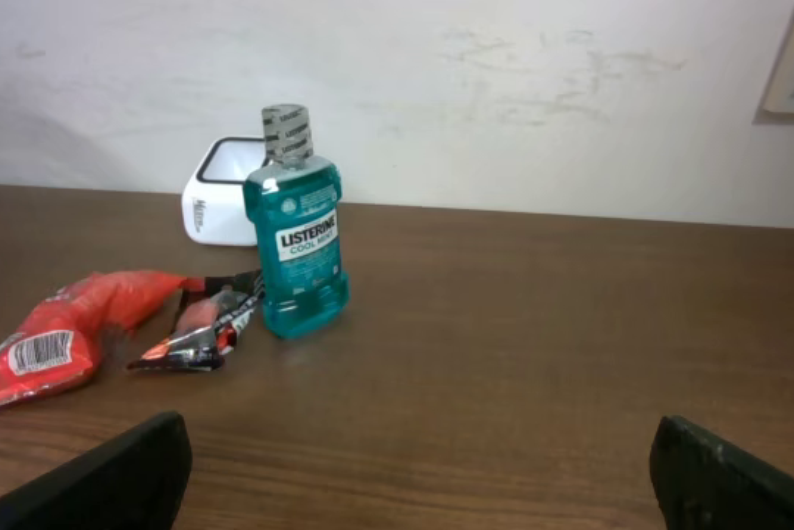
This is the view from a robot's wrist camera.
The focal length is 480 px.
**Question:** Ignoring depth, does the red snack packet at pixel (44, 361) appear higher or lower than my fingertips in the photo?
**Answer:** higher

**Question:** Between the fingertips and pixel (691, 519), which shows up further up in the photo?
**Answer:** the fingertips

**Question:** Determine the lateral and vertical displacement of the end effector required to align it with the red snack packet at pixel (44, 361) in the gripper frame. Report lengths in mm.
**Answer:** 231 mm to the left, 105 mm down

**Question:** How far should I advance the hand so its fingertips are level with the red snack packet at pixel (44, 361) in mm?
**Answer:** about 166 mm

